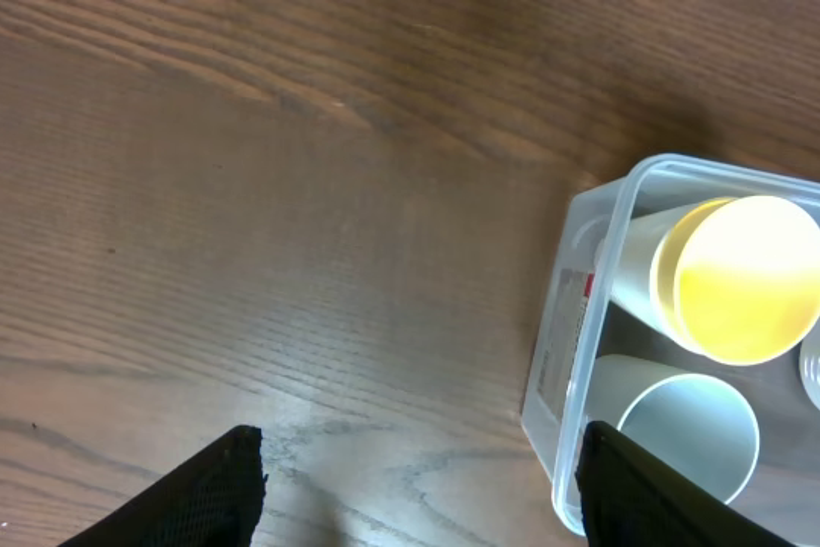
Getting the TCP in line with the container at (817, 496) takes 0.295 m right and 0.228 m down.
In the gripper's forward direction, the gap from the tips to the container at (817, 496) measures 0.178 m.
